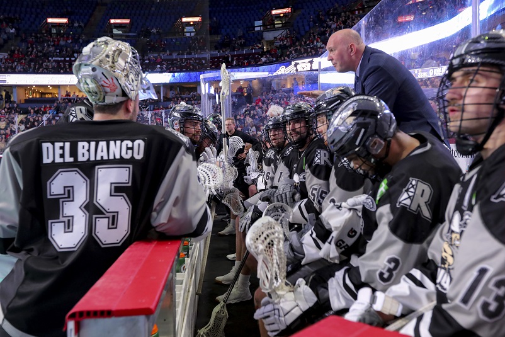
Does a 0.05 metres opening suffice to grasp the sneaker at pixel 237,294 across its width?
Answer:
no
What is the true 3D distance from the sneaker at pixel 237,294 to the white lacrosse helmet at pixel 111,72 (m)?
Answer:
2.50 metres
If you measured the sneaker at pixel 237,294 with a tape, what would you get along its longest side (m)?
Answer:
0.24 metres
